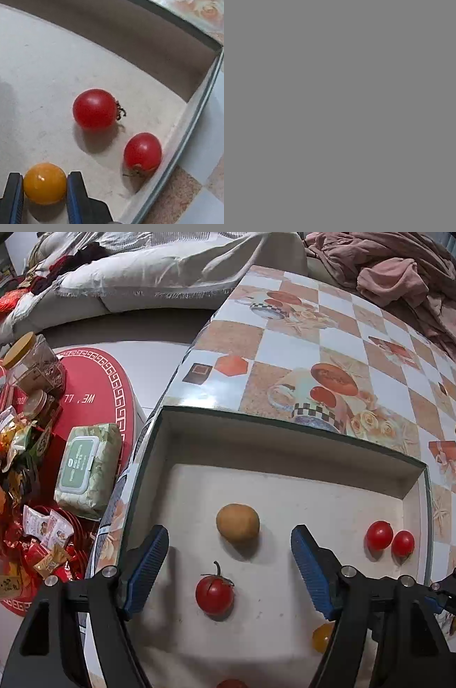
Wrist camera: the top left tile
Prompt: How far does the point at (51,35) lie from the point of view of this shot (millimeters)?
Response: ~151 mm

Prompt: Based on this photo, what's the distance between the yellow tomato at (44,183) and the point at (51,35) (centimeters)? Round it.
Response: ~9 cm

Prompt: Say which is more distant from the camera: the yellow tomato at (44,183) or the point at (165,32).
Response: the point at (165,32)

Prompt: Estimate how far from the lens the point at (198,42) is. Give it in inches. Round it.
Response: ~5 in

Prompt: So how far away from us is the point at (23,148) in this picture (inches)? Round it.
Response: ~5 in

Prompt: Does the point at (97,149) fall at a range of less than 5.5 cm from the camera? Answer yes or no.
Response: no

